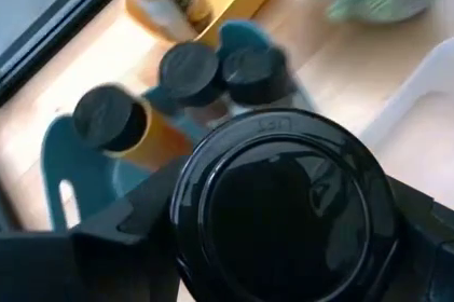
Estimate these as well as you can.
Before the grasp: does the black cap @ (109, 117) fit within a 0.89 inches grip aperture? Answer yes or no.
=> No
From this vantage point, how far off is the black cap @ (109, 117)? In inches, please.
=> 9.1 inches
